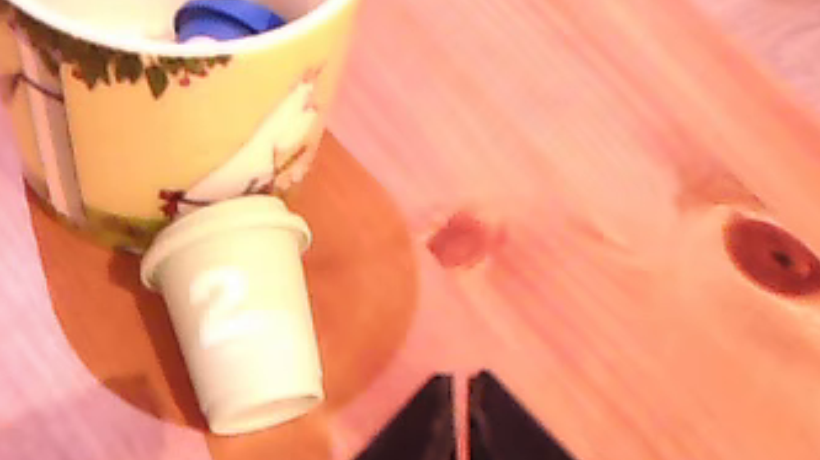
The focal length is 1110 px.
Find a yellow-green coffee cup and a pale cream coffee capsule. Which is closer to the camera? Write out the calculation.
Yellow-green coffee cup: pixel (166, 3), depth ≈ 28.0 cm
Pale cream coffee capsule: pixel (237, 311), depth ≈ 22.1 cm
Compare the depths: 22.1 < 28.0
Answer: pale cream coffee capsule
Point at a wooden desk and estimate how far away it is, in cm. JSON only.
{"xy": [651, 175], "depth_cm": 30.0}
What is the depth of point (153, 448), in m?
0.231
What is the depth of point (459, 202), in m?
0.283
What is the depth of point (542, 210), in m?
0.286
